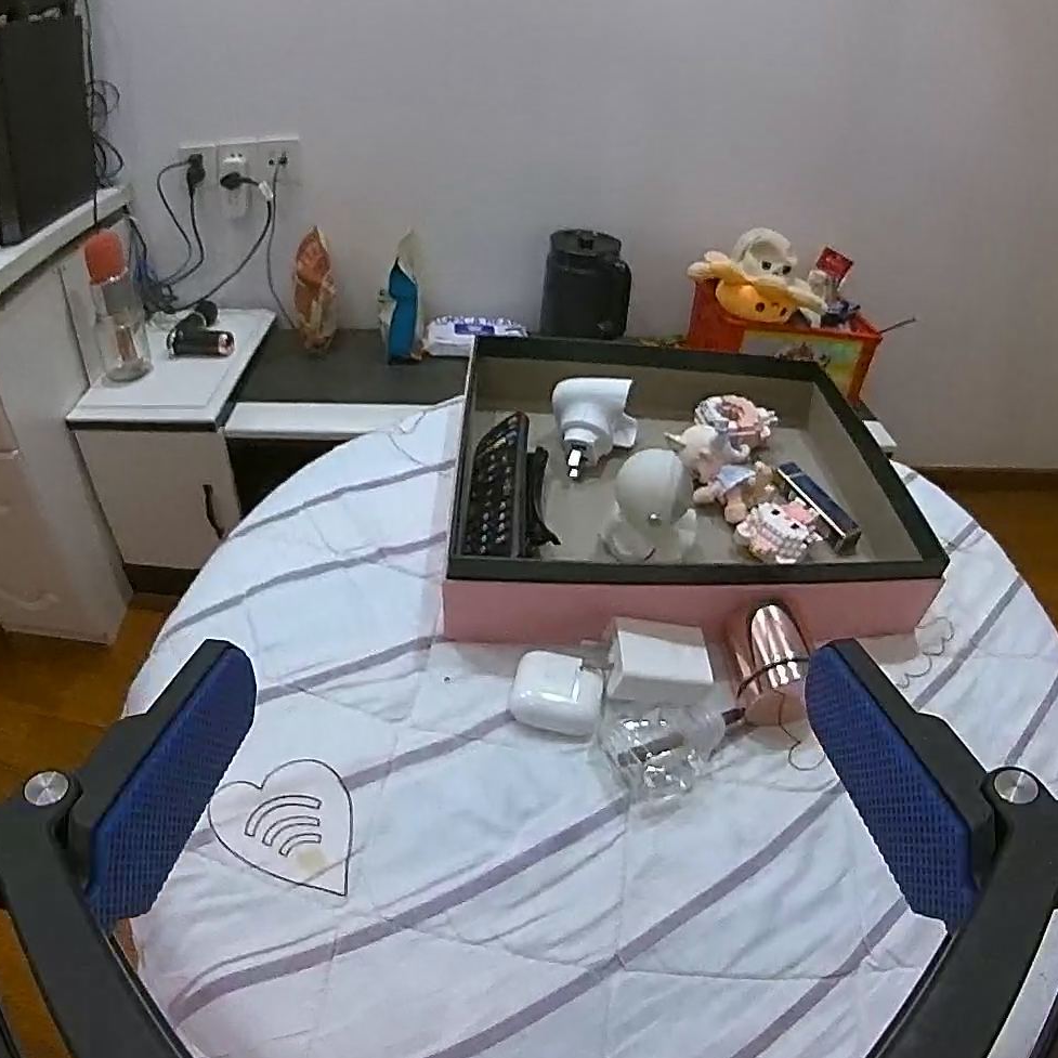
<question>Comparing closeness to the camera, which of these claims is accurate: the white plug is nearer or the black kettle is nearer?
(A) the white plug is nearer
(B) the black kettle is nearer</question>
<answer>(A) the white plug is nearer</answer>
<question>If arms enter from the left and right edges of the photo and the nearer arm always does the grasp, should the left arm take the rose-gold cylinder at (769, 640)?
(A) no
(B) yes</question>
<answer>(A) no</answer>
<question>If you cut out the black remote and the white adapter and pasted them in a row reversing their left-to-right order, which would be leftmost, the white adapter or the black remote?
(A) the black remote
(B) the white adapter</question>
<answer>(B) the white adapter</answer>
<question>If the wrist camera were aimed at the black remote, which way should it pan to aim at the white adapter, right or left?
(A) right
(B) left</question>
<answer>(A) right</answer>
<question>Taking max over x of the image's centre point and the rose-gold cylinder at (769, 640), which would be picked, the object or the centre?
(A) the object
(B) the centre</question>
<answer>(A) the object</answer>
